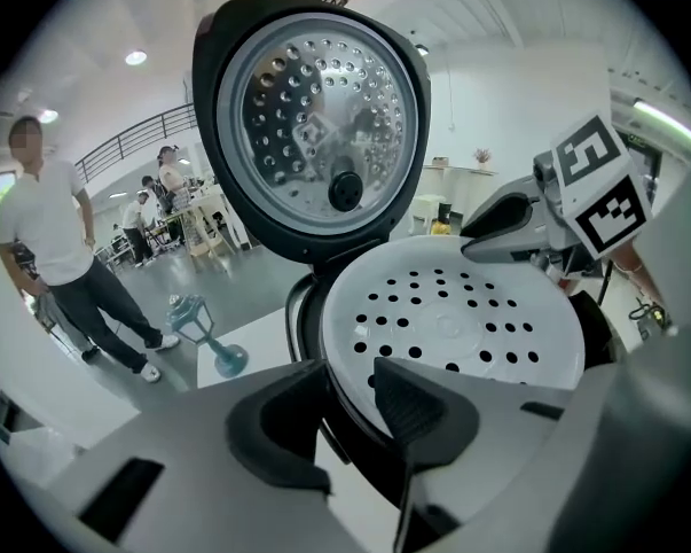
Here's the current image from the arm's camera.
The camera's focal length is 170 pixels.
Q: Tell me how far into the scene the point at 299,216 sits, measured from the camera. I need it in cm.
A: 16.6 cm
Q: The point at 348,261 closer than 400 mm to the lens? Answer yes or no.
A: Yes
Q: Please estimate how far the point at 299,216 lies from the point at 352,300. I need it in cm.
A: 9.8 cm
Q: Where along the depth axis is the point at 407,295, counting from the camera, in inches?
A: 6.7 in
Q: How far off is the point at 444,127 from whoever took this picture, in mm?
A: 1757 mm
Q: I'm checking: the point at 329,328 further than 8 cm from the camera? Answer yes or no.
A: Yes
